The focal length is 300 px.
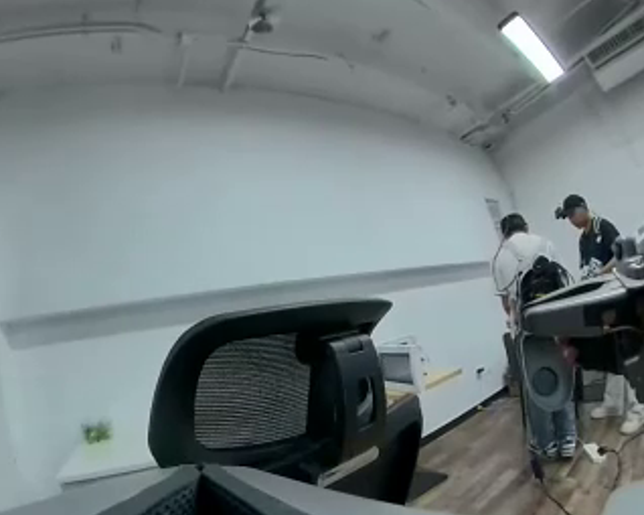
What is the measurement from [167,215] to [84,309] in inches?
29.02

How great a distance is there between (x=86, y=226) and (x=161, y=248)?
45.5cm

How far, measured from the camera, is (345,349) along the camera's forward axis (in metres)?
0.289

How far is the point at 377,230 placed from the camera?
8.602 feet

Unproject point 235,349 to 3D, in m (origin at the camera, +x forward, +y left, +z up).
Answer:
(0.270, 0.077, -0.086)

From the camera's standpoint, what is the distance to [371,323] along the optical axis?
0.363 meters

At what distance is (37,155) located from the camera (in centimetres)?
129.3

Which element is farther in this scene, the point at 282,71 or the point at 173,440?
the point at 282,71

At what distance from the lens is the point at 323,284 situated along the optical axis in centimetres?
228.4

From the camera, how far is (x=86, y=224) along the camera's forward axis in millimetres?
1350

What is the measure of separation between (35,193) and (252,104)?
174.4 centimetres

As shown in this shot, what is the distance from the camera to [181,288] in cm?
156.1

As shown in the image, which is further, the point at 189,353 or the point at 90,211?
the point at 90,211

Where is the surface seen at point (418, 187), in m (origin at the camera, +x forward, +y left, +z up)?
(3.181, -0.947, 0.678)

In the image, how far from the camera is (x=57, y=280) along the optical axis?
1.171 meters

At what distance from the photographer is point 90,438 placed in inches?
42.80

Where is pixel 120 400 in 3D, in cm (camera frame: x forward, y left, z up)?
(129.0, 105.8, -78.5)

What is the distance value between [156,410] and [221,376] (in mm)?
78

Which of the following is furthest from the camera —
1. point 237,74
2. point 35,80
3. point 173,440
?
point 237,74

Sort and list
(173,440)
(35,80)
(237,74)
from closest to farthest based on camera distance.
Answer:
1. (173,440)
2. (35,80)
3. (237,74)

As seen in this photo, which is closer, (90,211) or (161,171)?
(90,211)

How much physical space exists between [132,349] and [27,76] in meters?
2.039

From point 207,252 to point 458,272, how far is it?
2.614 m
